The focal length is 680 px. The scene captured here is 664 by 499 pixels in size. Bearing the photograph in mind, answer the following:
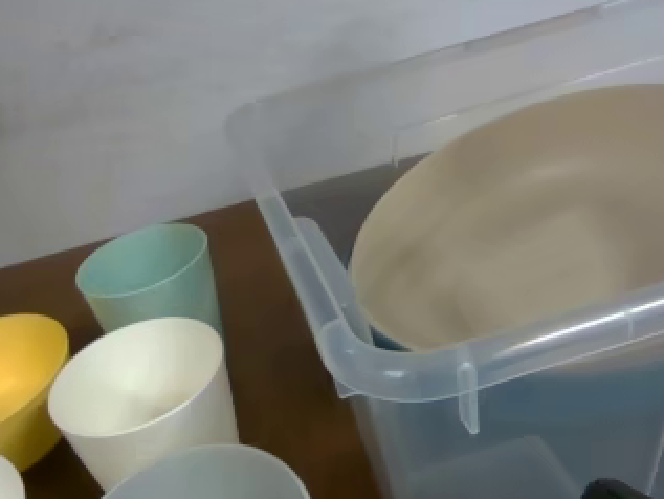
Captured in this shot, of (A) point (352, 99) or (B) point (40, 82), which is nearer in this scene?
(A) point (352, 99)

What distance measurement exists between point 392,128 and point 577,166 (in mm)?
111

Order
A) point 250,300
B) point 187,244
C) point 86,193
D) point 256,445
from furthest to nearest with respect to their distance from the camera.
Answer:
point 86,193 → point 250,300 → point 187,244 → point 256,445

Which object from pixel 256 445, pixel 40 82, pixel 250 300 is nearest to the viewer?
pixel 256 445

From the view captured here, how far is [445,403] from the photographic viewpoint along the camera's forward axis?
0.608ft

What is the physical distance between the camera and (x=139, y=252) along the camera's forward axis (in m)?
0.392

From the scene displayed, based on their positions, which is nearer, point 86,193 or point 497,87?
point 497,87

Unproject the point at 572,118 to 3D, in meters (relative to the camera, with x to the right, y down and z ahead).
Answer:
(0.139, -0.076, 0.418)

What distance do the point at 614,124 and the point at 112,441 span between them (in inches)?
12.75

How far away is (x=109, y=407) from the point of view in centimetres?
30.1

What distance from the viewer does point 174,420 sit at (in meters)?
0.249

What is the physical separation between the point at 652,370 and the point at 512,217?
0.234 m

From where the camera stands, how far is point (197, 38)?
556 mm

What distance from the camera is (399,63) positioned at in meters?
0.407

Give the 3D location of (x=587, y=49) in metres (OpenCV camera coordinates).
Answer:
(0.151, -0.119, 0.430)

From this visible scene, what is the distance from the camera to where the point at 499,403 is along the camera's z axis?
0.188 metres

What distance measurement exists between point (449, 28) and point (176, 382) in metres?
0.415

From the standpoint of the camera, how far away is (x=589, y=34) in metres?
0.425

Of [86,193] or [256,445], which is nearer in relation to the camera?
[256,445]

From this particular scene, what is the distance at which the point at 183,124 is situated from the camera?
0.581m

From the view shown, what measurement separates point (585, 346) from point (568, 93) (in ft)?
0.977

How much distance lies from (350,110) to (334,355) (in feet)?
0.818

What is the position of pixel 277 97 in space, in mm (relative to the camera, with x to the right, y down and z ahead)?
(-33, -87, 396)
